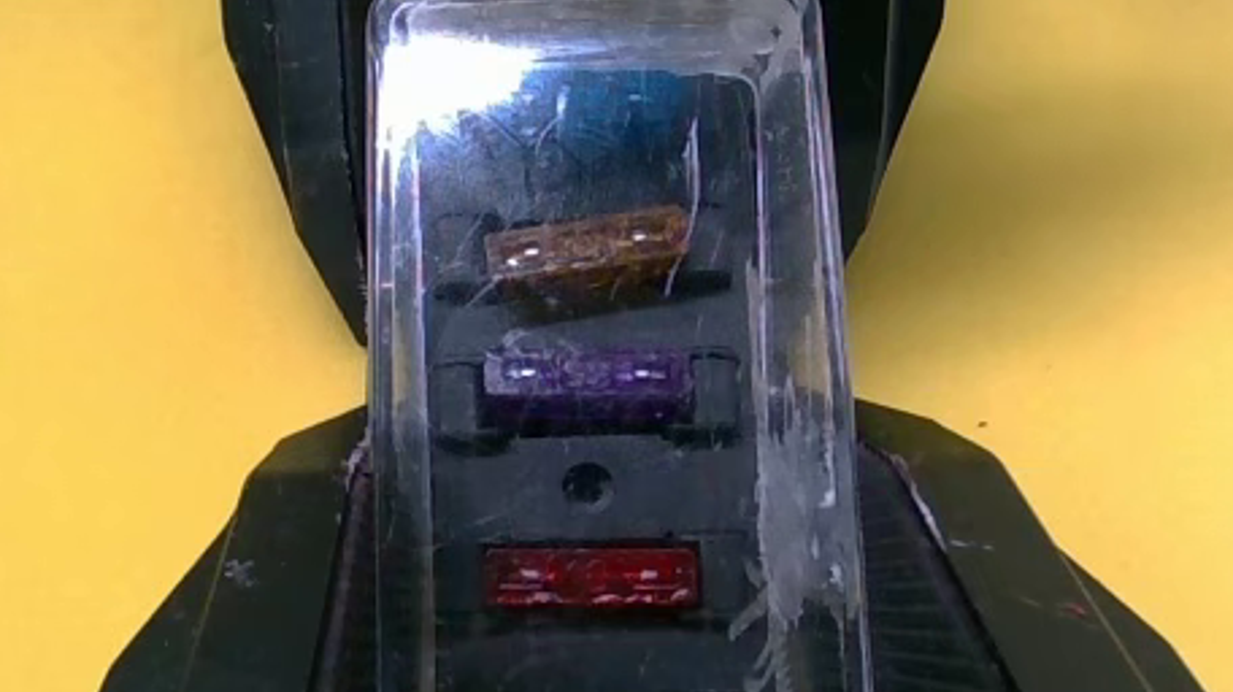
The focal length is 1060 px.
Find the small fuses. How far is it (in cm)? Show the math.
Pixel: (590, 579)
Edges: (485, 577), (698, 577)
Size in pixels = 698 − 485 = 213 px
Actual size ≈ 1.7 cm
Distance = focal length × actual size / size in pixels = 1060 × 1.7 / 213 = 8.5 cm
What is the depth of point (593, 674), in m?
0.083
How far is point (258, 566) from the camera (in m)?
0.071
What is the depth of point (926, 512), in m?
0.073
